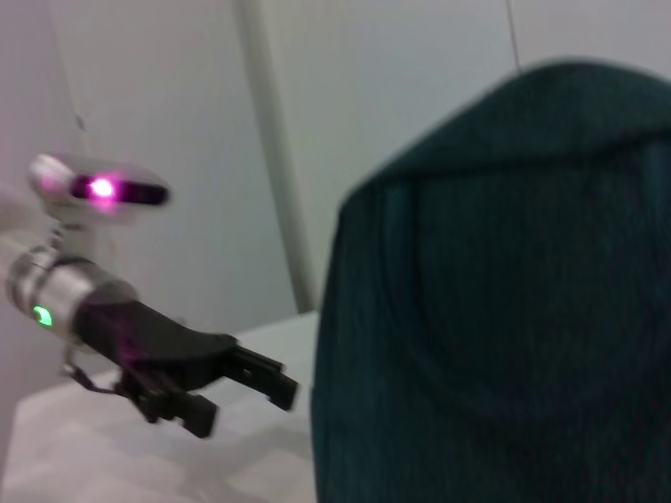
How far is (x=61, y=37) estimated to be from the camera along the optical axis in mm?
1301

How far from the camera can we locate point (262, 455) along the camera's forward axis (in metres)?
0.454

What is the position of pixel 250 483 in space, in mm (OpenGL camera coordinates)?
(-60, -150, -415)

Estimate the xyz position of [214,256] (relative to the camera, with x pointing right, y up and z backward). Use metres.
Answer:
(-0.286, -0.006, -1.416)

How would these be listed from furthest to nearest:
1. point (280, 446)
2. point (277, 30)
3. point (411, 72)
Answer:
point (277, 30)
point (411, 72)
point (280, 446)

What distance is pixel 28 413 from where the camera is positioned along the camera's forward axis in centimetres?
61.7

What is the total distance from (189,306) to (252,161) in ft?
1.161

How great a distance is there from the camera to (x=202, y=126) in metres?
1.360

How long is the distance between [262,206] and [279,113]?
246 millimetres

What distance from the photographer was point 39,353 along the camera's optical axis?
4.456 ft

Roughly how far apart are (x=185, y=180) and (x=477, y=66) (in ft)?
2.715

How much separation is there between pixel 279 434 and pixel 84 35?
1117mm

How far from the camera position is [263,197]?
4.600 ft

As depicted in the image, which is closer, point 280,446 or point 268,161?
point 280,446

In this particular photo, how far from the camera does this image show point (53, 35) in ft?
4.326

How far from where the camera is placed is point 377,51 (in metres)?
0.877

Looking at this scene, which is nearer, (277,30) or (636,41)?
(636,41)

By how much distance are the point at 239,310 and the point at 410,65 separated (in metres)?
0.798

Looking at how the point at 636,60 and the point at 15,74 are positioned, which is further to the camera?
the point at 15,74

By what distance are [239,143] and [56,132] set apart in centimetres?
38.2

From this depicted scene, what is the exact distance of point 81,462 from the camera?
48.9 cm

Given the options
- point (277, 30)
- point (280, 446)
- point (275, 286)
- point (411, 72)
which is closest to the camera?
point (280, 446)

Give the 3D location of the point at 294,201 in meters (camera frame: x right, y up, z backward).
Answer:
(-0.098, 0.105, -1.282)
